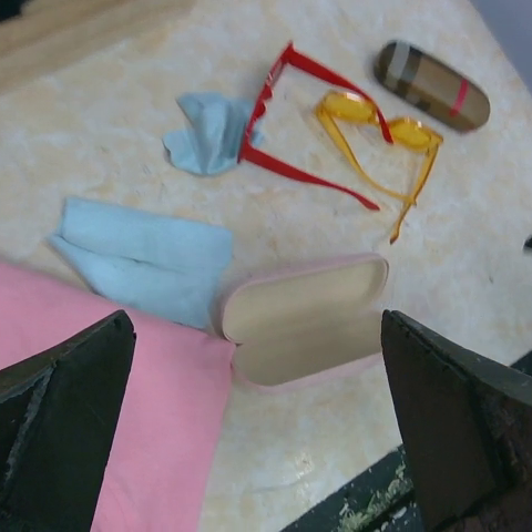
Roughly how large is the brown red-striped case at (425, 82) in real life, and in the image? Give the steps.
Actual span ≈ 15.8 cm
Edge pixels: (378, 54), (487, 119)
Apparent span = √((487 − 378)² + (119 − 54)²) = 127 px
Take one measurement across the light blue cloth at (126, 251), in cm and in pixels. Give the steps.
Actual span ≈ 13.3 cm
Edge pixels: (57, 229), (218, 281)
Apparent span = √((218 − 57)² + (281 − 229)²) = 169 px
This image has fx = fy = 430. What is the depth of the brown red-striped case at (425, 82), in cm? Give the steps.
Depth = focal length × actual span ÷ apparent span = 430 × 15.8 ÷ 127 = 53.5 cm
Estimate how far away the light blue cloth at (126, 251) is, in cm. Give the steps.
Depth = focal length × actual span ÷ apparent span = 430 × 13.3 ÷ 169 = 33.8 cm
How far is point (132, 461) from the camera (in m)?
0.28
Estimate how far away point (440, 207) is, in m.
0.49
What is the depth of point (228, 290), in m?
0.37
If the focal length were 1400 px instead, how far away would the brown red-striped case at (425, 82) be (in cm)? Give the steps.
Depth = focal length × actual span ÷ apparent span = 1400 × 15.8 ÷ 127 = 174.2 cm
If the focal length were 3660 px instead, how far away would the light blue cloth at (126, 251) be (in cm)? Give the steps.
Depth = focal length × actual span ÷ apparent span = 3660 × 13.3 ÷ 169 = 288.0 cm
